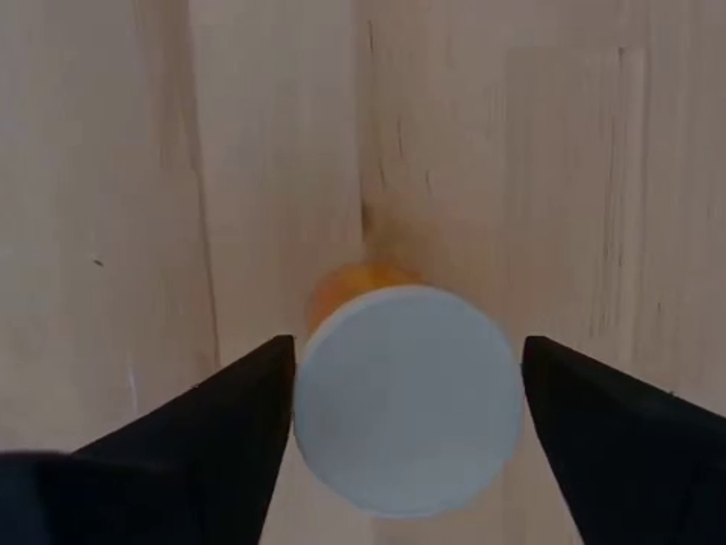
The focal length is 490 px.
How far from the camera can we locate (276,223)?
0.151 metres

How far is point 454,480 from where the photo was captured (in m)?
0.097

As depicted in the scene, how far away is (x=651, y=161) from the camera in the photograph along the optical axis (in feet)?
0.533

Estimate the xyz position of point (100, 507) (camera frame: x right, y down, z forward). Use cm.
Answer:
(-2.2, 2.0, 4.1)

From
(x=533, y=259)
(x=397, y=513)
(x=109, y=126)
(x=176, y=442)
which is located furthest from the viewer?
(x=533, y=259)

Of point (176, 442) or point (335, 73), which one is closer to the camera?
point (176, 442)

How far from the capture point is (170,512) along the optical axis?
53mm

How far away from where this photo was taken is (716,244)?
170 millimetres

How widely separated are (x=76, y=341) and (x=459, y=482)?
4.75 inches

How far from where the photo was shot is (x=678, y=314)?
17.3 centimetres

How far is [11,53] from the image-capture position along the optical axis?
5.34 inches

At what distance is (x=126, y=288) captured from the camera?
0.149 metres

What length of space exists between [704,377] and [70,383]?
8.62 inches

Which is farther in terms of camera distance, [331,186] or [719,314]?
[719,314]

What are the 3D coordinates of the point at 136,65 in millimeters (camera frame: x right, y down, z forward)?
(-64, -59, 140)

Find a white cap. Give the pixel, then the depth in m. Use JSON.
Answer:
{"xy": [404, 397], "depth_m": 0.093}

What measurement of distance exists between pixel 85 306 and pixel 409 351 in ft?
0.356
